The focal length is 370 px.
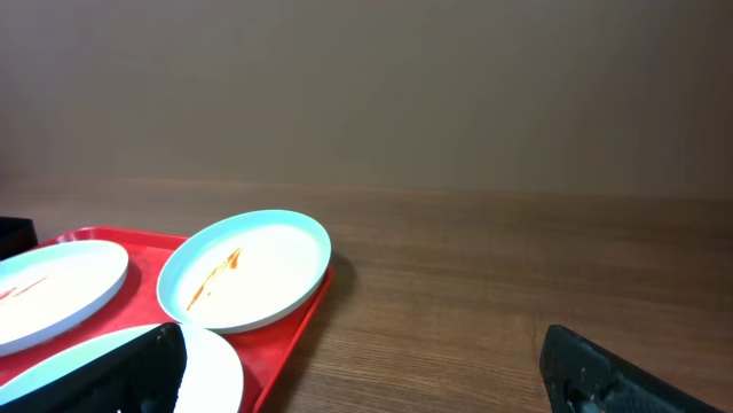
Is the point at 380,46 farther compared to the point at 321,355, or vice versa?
the point at 380,46

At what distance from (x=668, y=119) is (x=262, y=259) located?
0.558 metres

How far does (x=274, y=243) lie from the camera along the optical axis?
0.446m

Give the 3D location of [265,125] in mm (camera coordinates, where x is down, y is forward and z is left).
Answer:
(-135, 632, 167)

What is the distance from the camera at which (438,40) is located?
0.515 m

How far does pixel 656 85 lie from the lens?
48.0 cm

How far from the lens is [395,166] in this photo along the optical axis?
2.009 ft

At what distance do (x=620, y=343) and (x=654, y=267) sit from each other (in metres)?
0.140

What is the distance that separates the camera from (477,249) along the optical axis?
44.7 centimetres

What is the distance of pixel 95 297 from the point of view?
367 mm

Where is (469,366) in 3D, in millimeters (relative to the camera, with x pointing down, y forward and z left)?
(130, 299, -86)

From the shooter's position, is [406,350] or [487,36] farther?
[487,36]

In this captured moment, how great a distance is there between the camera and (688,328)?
0.320m

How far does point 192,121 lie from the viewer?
659 mm

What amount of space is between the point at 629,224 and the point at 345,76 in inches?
17.38

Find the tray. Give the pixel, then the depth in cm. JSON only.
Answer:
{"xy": [296, 319], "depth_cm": 35.1}

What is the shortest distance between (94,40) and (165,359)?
0.757 m

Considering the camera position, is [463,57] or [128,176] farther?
[128,176]
